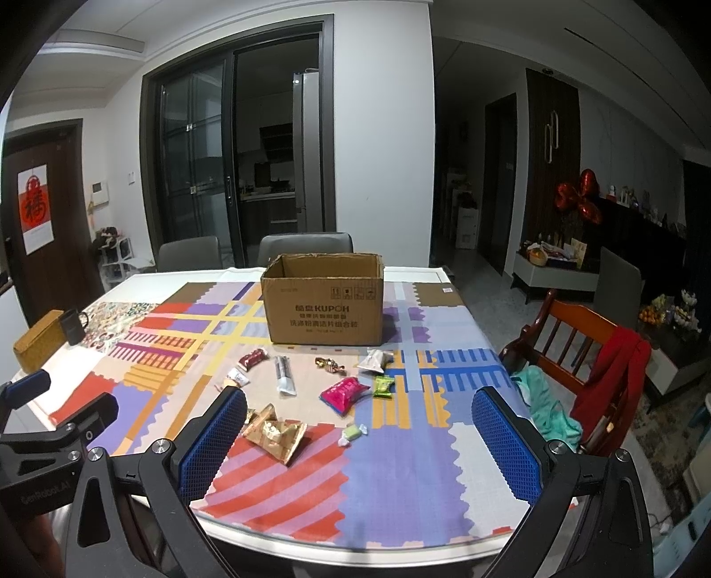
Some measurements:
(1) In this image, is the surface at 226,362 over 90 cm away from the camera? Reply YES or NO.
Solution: NO.
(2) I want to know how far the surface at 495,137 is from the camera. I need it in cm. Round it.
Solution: Somewhere near 267 cm.
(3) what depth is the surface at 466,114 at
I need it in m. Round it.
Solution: The depth is 3.14 m.
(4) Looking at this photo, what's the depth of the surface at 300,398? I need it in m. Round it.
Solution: The camera is 0.43 m from the surface at 300,398.
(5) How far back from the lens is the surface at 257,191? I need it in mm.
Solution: Estimated at 3597 mm.
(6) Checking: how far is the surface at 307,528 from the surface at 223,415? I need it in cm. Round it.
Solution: My estimate is 26 cm.
